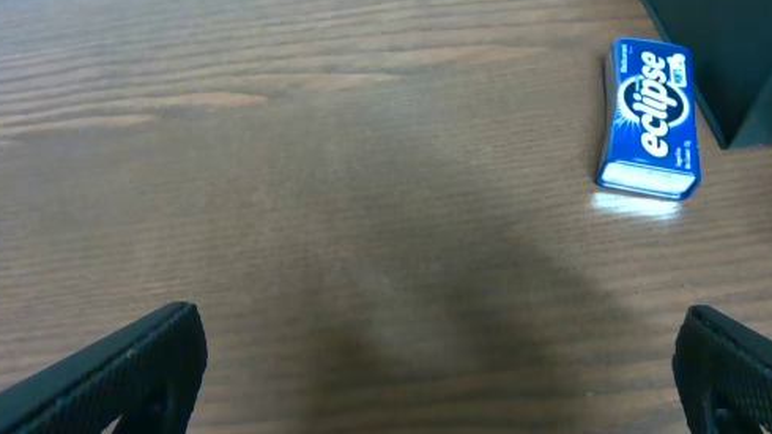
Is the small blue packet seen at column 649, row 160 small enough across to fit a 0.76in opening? Nope
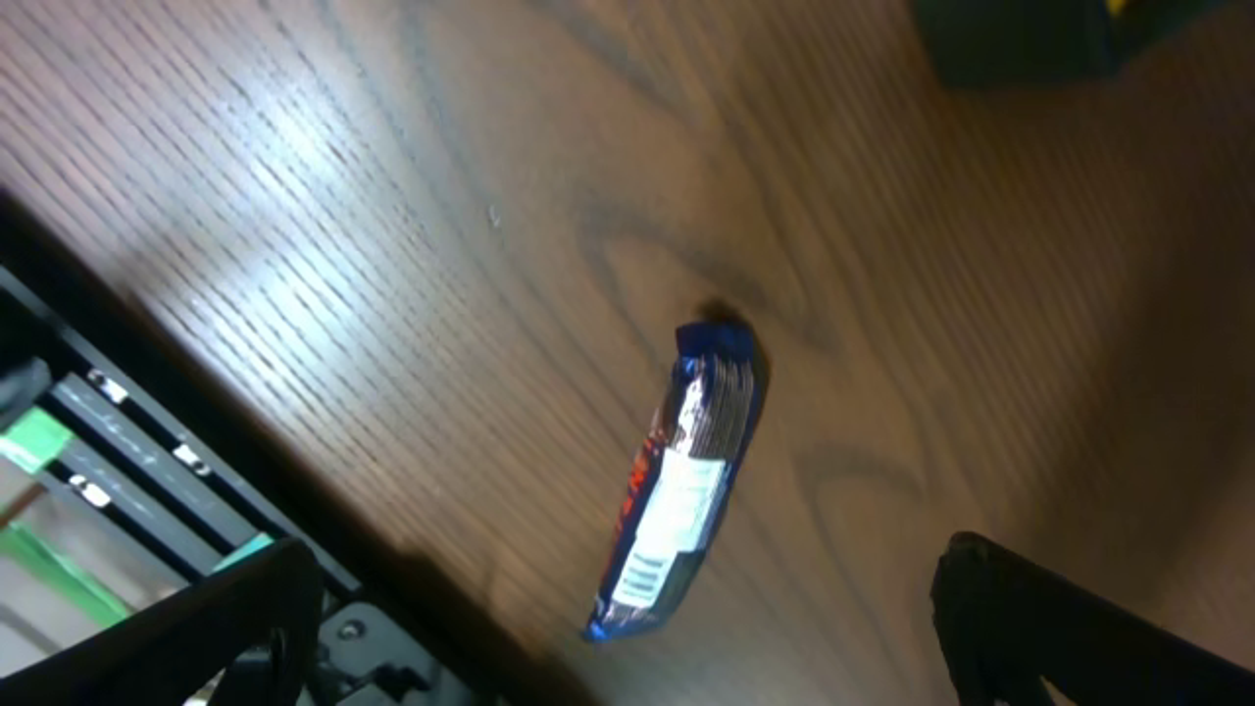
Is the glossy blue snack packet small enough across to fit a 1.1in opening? Nope
